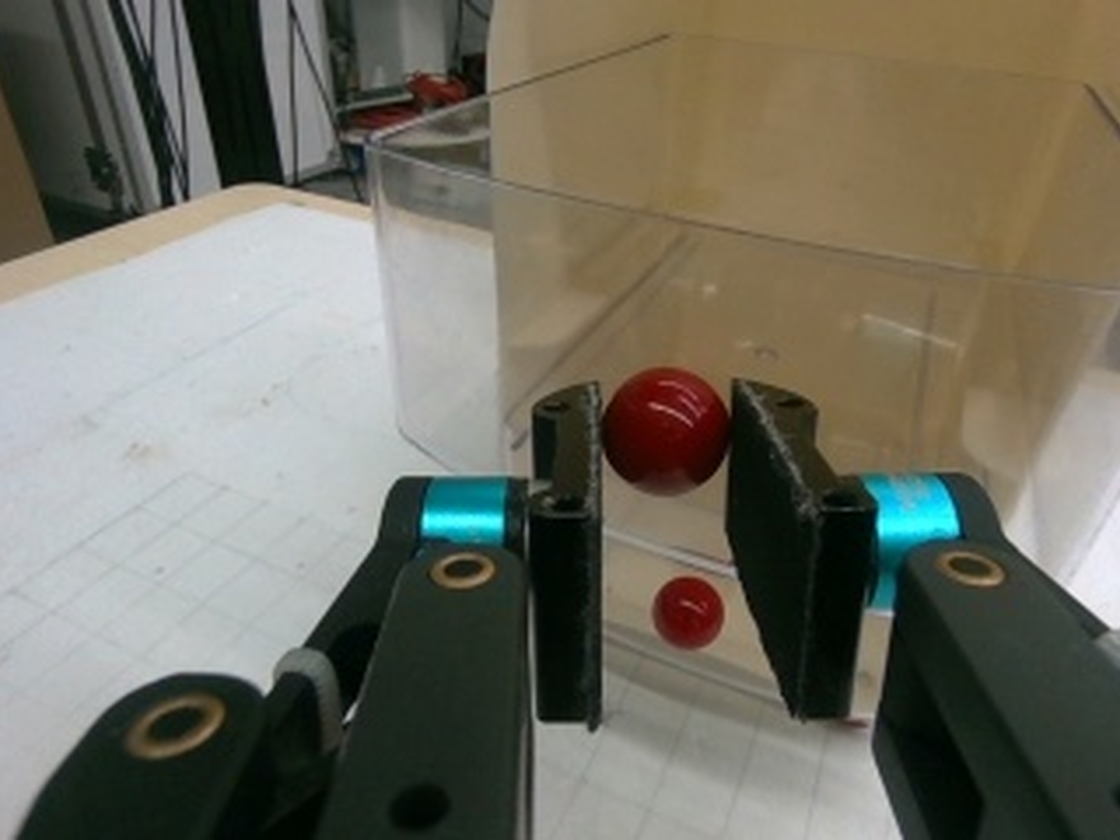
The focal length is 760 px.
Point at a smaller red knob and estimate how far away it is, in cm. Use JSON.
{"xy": [687, 614], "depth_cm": 17.8}
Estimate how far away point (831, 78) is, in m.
0.27
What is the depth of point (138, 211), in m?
1.83
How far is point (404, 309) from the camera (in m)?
0.14
